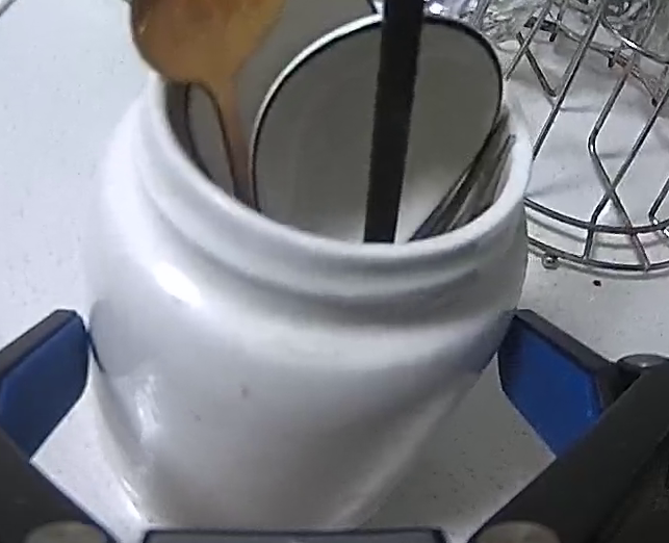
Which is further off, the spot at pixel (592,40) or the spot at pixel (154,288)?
The spot at pixel (592,40)
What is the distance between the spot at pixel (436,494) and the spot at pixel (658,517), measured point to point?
6.5in
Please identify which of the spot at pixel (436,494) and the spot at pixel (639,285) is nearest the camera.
The spot at pixel (436,494)
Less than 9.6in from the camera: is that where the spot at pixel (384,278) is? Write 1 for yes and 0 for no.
1
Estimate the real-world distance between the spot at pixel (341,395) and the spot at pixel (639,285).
8.9in
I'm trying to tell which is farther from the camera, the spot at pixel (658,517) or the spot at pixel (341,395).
The spot at pixel (341,395)
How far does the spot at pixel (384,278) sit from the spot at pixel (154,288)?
1.2in
